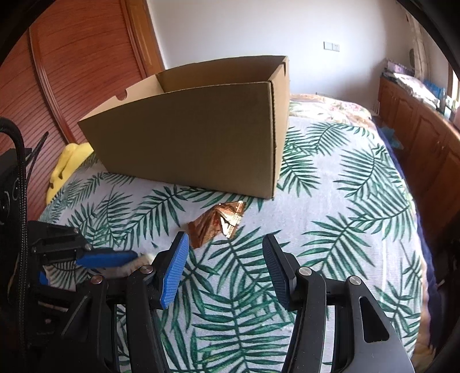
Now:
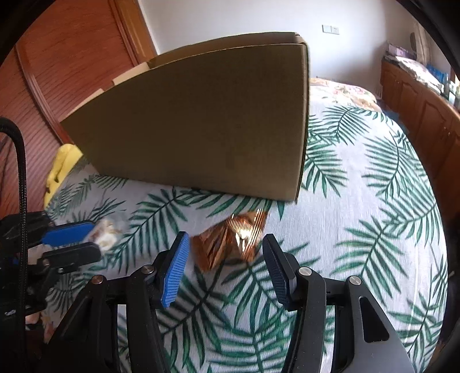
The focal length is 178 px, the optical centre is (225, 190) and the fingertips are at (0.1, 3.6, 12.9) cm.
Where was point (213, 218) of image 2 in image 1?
[205, 209]
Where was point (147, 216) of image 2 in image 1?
[151, 207]
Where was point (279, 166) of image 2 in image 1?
[256, 173]
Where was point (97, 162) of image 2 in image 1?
[106, 162]
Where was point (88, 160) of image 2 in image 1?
[97, 160]
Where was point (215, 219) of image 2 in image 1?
[207, 210]
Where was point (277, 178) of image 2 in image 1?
[256, 181]
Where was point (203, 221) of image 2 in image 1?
[198, 211]
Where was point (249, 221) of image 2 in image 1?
[232, 209]
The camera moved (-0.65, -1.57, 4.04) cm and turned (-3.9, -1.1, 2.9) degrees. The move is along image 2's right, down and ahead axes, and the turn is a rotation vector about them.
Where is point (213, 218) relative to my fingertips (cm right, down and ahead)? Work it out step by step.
Same point in image 1: (205, 209)
Lens distortion: small
Without the rotation = (205, 209) rotated by (3.9, 1.1, -2.9) degrees = (209, 198)
Parallax in y = 198 - 218 = -20 px
Pixels from centre = 198 - 190 = 8 px
Depth = (focal length * move down - pixels from centre * move ahead) / parallax = (178 * (-1.57) - 8 * 4.04) / (-20) = (-279.46 - 32.32) / (-20) = -311.78 / (-20) = 15.6 cm
Right of the camera = (x - centre x) * depth / focal length = (213 - 225) * 15.6 / 178 = -1.1 cm
Down from the camera = (y - centre y) * depth / focal length = (218 - 190) * 15.6 / 178 = 2.5 cm
From the fingertips = (right, down, depth) - fingertips = (-1.1, 2.5, 15.6) - (0.1, 3.6, 12.9) = (-1.2, -1.1, 2.7) cm
Between the fingers? no
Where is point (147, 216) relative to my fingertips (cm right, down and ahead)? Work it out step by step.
Same point in image 1: (151, 207)
Lens distortion: small
Without the rotation = (151, 207) rotated by (3.9, 1.1, -2.9) degrees = (156, 198)
Parallax in y = 198 - 216 = -18 px
Pixels from centre = 198 - 190 = 8 px
Depth = (focal length * move down - pixels from centre * move ahead) / parallax = (178 * (-1.57) - 8 * 4.04) / (-18) = (-279.46 - 32.32) / (-18) = -311.78 / (-18) = 17.3 cm
Right of the camera ~ -8.2 cm
Down from the camera ~ 2.8 cm
From the fingertips = (right, down, depth) - fingertips = (-8.2, 2.8, 17.3) - (0.1, 3.6, 12.9) = (-8.3, -0.8, 4.4) cm
Between the fingers? no
